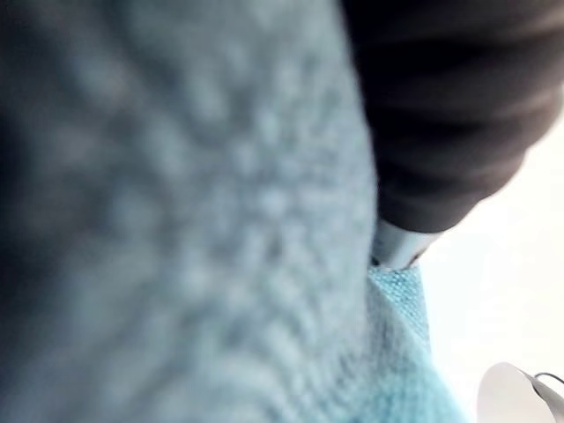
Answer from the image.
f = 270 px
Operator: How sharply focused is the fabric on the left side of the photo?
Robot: The fabric on the left side is heavily blurred and out of focus.
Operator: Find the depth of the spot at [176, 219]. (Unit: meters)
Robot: 0.040
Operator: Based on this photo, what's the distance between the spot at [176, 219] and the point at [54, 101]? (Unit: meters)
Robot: 0.019
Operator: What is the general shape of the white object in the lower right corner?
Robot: The white object has a rounded shape with a curved edge.
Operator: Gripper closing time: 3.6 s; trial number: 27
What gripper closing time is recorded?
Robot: The recorded gripper closing time is 3.6 s.
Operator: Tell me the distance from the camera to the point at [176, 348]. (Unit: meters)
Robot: 0.068
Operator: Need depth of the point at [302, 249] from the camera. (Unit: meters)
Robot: 0.070
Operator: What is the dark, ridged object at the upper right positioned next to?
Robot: The dark, ridged object is next to the blue-grey fabric.
